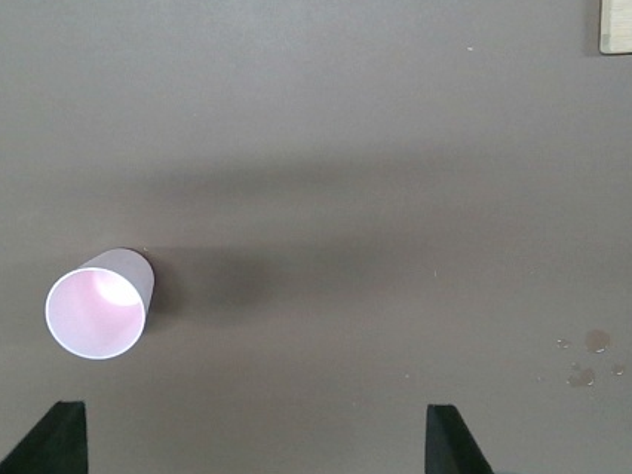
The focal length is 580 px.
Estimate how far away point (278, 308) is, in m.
0.533
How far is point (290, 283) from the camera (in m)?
0.528
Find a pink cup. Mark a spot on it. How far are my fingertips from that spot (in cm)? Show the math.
Where the fingertips would meet: at (259, 417), depth ≈ 16.4 cm
Pink cup: at (98, 305), depth ≈ 49.8 cm
Ahead = object depth - fingertip depth = 49.8 - 16.4 = 33.4 cm
Right of the fingertips ≈ -16.0 cm
Down from the fingertips ≈ 2.9 cm
Straight-line distance = sqrt(ahead^2 + right^2 + down^2) = sqrt(33.4^2 + (-16.0)^2 + 2.9^2) = 37.1 cm
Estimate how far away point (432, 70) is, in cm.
48.8
